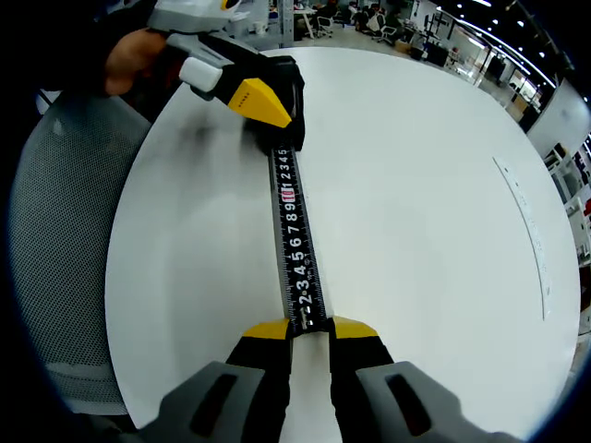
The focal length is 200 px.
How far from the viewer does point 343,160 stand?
0.593 ft

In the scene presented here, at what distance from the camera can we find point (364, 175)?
17.3 cm

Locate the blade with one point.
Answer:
[294, 232]

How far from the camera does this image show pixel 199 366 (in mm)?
107

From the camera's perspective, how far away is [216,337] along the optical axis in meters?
0.118

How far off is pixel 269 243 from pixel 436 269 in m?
0.143

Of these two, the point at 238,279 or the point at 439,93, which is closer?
the point at 238,279

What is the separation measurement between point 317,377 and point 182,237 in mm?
157

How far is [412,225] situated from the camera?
153 millimetres

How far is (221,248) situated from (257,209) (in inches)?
1.72

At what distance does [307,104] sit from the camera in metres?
0.221

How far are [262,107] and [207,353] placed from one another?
19.4 centimetres

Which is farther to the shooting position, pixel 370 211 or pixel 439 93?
pixel 439 93

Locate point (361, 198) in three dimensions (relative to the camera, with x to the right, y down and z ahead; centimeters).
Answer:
(5.1, -2.4, 16.3)

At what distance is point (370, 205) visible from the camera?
161 millimetres

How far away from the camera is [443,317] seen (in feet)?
0.394

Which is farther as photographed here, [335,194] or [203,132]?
[203,132]

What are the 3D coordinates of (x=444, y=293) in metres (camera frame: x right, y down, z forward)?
(0.122, 0.058, 0.128)
